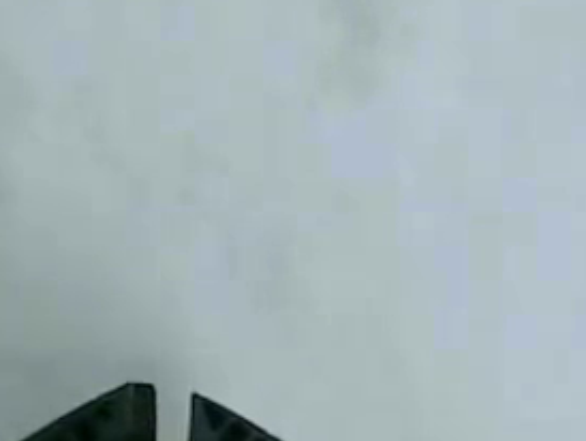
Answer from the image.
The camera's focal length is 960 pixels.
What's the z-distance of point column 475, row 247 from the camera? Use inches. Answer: 6.0
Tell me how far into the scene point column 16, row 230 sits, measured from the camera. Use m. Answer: 0.147
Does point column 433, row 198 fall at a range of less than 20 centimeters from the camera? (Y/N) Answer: Y
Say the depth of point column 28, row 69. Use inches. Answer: 5.9
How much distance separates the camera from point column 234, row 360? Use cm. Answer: 14.8
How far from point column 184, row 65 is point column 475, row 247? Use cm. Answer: 5.4
